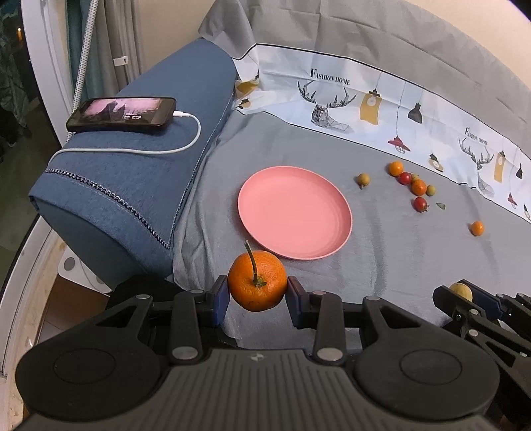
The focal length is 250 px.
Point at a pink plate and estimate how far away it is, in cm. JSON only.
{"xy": [290, 208], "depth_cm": 43.3}
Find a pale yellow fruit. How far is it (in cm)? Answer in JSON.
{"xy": [461, 289], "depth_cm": 14.5}
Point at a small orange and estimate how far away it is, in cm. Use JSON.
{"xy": [395, 168], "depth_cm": 52.9}
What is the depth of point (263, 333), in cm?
31.7
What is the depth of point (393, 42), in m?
0.507
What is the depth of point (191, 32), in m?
0.723
